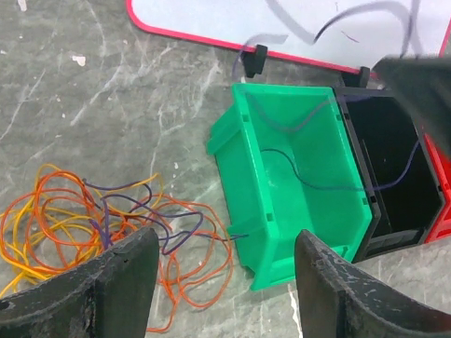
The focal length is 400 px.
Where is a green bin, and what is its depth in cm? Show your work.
Pixel: (277, 119)
Edge pixels: (224, 194), (352, 154)
Size in pixels = √((352 - 224)² + (194 - 154)²) = 134 px
Actual size ≈ 13.3 cm
Distance = focal length · actual size / size in pixels = 400 · 13.3 / 134 = 39.7 cm
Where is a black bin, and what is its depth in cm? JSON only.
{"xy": [384, 133], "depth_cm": 50.0}
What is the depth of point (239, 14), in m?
0.434
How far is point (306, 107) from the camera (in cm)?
42.2
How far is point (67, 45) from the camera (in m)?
0.381
